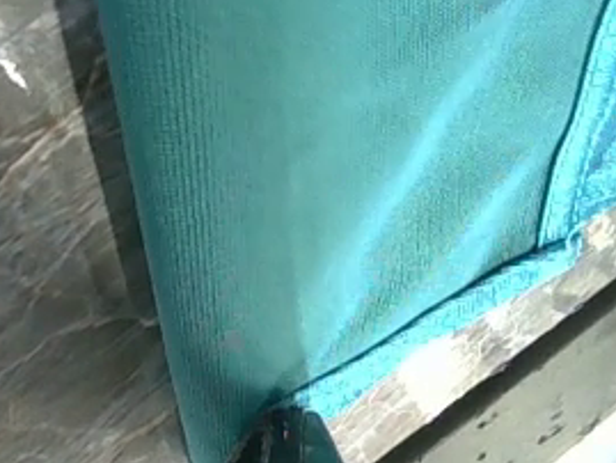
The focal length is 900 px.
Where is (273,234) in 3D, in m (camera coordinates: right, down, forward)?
(-0.004, 0.001, 0.115)

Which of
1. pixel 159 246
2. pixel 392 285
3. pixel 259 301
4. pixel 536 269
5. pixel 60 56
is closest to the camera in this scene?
pixel 60 56

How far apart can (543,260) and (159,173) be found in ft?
0.373

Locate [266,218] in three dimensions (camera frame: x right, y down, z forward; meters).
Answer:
(-0.005, -0.001, 0.111)

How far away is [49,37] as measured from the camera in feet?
0.251

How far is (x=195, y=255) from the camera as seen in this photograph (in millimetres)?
106

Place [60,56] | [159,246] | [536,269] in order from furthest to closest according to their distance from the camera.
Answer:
[536,269] → [159,246] → [60,56]

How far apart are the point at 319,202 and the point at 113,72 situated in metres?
0.041

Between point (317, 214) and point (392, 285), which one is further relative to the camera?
point (392, 285)

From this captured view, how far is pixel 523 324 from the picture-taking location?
0.713ft

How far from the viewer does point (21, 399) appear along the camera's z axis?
10.6cm

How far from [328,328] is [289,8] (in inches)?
2.49

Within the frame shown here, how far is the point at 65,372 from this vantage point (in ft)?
0.354

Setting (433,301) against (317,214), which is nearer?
(317,214)

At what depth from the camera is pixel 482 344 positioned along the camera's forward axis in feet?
0.681

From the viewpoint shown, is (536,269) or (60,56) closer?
(60,56)

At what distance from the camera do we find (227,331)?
12.1 cm

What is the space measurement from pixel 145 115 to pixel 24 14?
0.055 ft

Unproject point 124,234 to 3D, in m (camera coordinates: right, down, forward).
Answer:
(-0.020, 0.001, 0.099)

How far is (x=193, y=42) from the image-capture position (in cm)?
8.5

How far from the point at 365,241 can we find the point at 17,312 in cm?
5.5

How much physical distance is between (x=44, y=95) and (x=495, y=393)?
18.4cm

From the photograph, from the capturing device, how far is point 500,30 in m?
0.123
